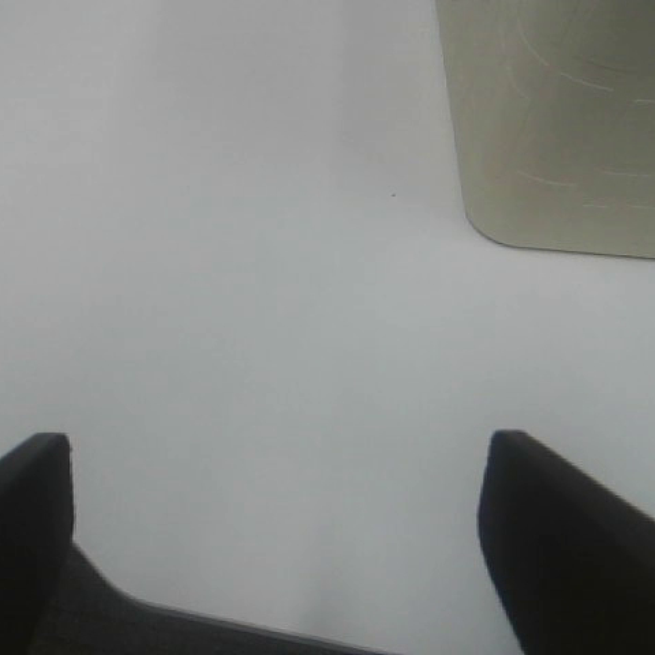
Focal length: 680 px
Looking at the gripper, is the beige bin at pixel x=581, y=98 off to its left or its right? Answer in JSON. -> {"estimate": "right"}
up or down, tool frame, gripper line to the beige bin, how far
Use mm. Answer in JSON. Use signs: + is up. -> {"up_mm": 47}
How far to go forward till I'm level with the beige bin, in mm? Answer in JSON. -> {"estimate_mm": 234}
